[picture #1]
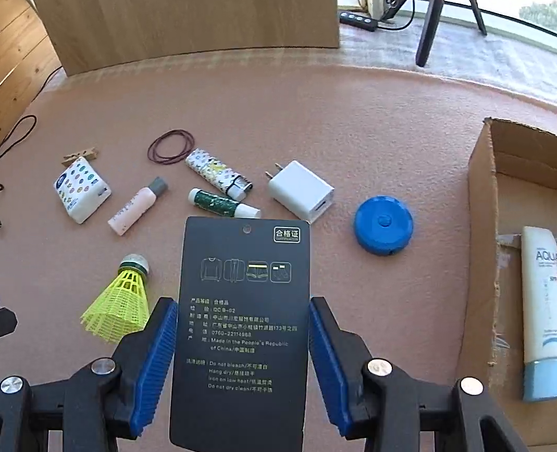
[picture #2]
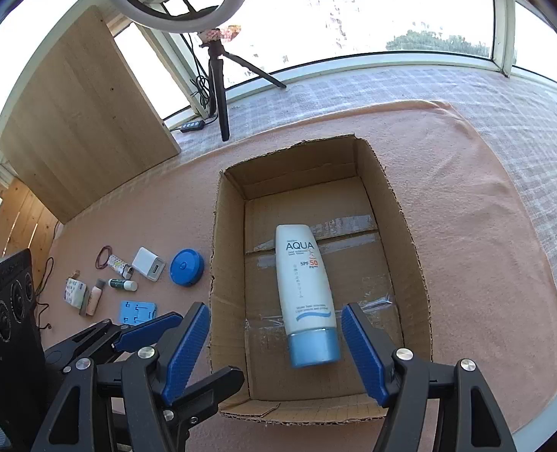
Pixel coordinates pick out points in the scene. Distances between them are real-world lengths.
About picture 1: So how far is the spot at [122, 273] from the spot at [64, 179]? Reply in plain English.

Estimated: 0.170m.

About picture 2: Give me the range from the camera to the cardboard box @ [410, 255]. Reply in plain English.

The camera is 0.164m from the cardboard box @ [410, 255].

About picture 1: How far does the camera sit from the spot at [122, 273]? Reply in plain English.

0.248m, roughly.

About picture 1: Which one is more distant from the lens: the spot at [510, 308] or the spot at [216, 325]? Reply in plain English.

The spot at [510, 308], I'd say.

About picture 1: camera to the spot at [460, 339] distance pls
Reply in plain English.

Roughly 0.207m from the viewpoint.

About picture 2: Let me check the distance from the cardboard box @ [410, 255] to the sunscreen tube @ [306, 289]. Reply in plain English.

It comes to 0.094m.

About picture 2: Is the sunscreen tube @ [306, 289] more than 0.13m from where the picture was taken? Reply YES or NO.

YES.

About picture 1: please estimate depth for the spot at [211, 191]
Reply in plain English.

Roughly 0.305m from the viewpoint.

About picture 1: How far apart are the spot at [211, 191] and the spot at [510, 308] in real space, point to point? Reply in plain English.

Looks like 0.290m.

